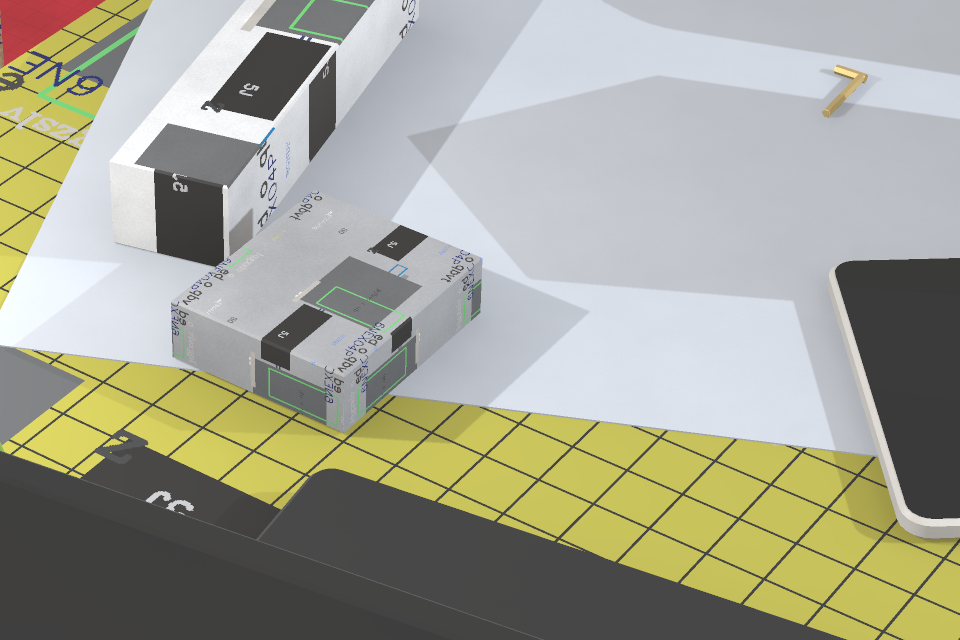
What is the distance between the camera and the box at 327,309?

around 1.043 meters

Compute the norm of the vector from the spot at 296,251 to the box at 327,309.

around 0.036 meters

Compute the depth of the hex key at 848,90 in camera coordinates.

around 1.206 meters

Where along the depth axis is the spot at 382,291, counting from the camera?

around 1.052 meters

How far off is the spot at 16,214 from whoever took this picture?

around 1.127 meters

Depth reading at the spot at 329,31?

around 1.166 meters

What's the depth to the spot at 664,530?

around 0.996 meters

